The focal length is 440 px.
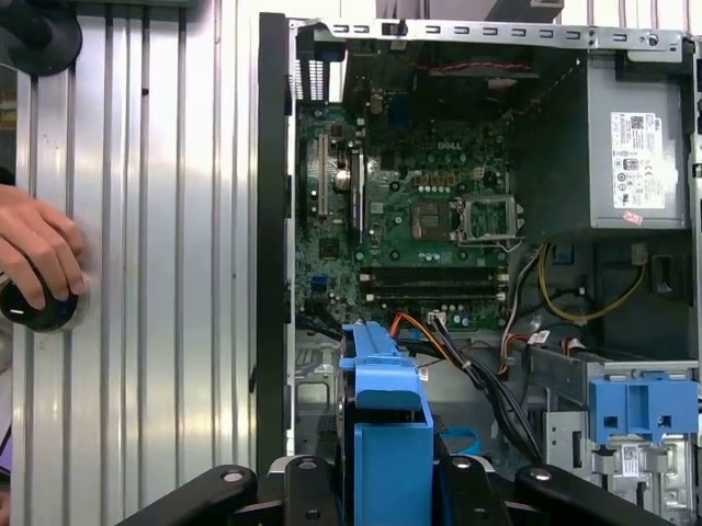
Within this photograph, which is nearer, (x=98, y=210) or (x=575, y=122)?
(x=575, y=122)

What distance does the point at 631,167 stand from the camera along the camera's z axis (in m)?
0.344

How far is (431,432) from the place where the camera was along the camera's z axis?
118mm

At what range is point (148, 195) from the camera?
0.481 metres

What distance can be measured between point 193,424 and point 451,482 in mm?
433

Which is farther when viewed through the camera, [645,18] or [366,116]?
[645,18]

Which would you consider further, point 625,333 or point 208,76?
point 208,76

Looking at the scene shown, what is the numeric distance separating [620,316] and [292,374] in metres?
0.347

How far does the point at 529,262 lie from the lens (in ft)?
1.555

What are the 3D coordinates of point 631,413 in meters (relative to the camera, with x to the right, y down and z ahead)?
(0.214, 0.111, 0.326)

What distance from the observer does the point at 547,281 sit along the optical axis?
491mm

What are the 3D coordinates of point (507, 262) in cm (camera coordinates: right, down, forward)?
(17.6, -0.6, 48.2)

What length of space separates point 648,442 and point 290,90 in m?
0.383

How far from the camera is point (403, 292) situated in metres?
0.462

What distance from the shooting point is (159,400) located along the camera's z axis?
473 mm

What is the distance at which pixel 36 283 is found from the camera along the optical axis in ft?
1.334

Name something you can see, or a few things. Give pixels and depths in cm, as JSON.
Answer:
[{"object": "slatted table", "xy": [144, 329], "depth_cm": 47.5}, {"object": "black knob", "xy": [37, 313], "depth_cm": 42.1}]

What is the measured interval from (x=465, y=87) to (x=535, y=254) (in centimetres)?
20.7
